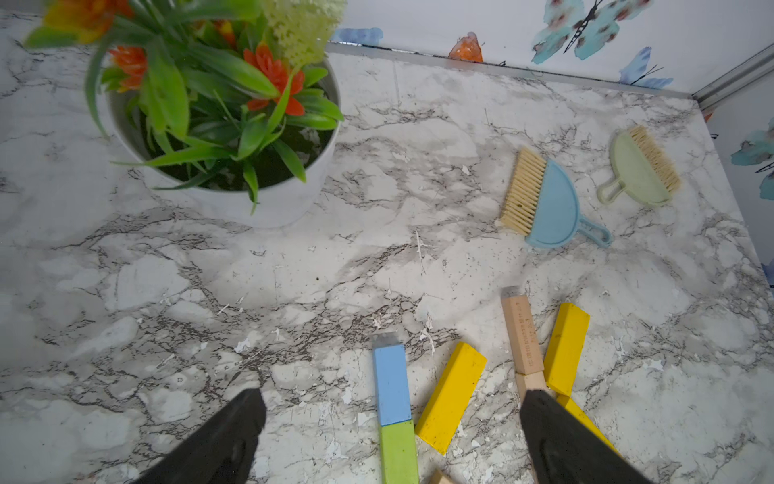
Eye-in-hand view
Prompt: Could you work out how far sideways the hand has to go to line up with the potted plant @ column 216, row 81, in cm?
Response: left: 7.0 centimetres

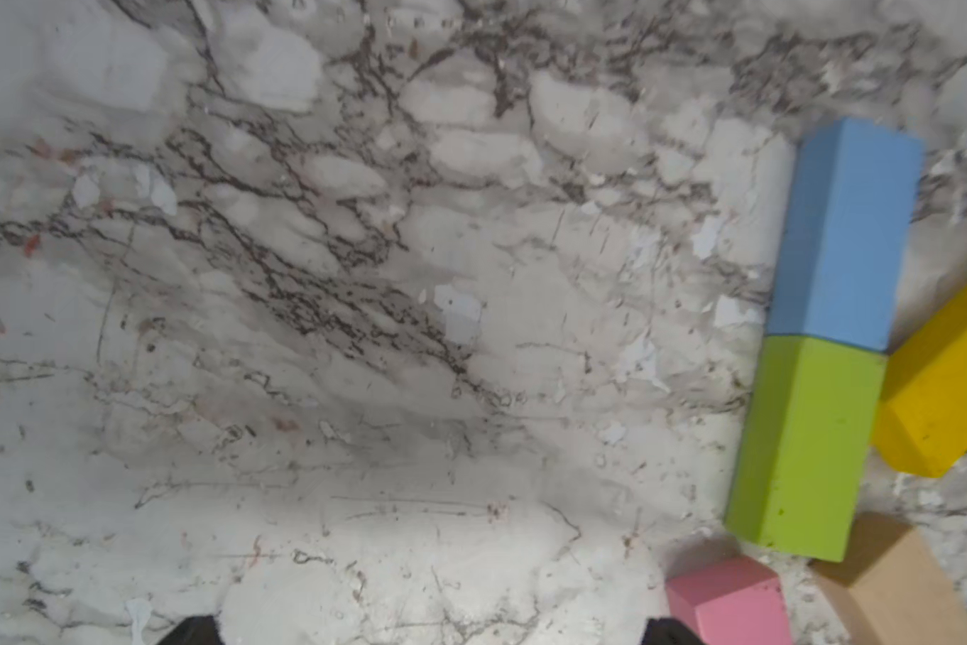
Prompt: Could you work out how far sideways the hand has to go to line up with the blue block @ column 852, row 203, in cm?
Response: right: 12.4 centimetres

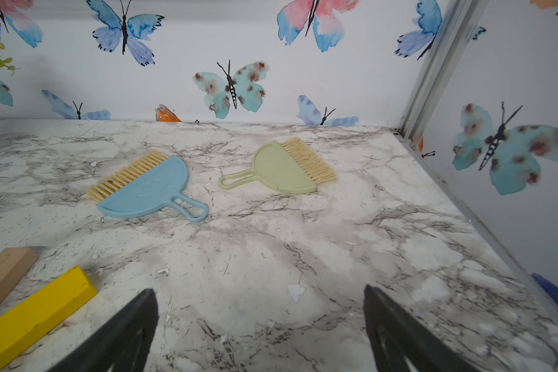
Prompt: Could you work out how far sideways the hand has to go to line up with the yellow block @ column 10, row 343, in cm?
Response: left: 17.7 centimetres

